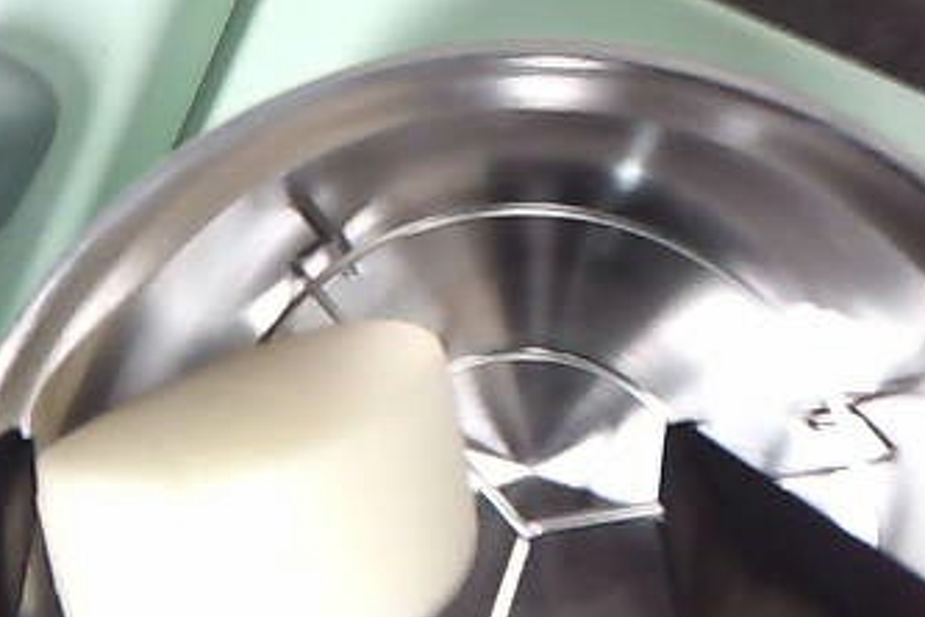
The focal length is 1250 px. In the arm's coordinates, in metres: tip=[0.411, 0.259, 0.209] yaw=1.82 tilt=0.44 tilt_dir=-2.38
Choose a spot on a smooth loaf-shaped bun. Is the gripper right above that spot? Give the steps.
Smooth loaf-shaped bun: at (268, 521)
Where the gripper would land: (421, 396)
Error right in the picture: about -0.016 m
Error up in the picture: about -0.013 m
Picture right, in the arm's axes = (cos(yaw), sin(yaw)) = (cos(1.82), sin(1.82)) = (-0.247, 0.969)
Picture up, in the arm's axes = (-sin(yaw), cos(yaw)) = (-0.969, -0.247)
Move = error right * picture right + error up * picture up = -0.016 * (-0.247, 0.969) + (-0.013) * (-0.969, -0.247) = (0.017, -0.012) m
Target = tip + move = (0.411, 0.259) + (0.017, -0.012) = (0.428, 0.247) m
Distance to move = sqrt(0.017^2 + (-0.012)^2) = 0.021 m
Lined up (within 0.02 m)? 0.021 >= 0.02, so no
